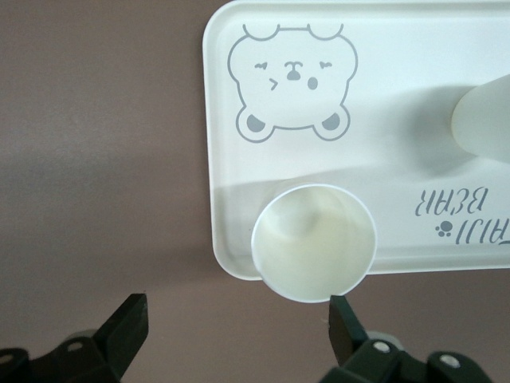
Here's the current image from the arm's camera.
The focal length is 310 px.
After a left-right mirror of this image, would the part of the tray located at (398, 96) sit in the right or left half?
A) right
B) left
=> B
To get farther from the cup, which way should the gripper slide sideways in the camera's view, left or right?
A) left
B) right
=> A
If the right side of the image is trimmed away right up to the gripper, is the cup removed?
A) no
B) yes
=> B
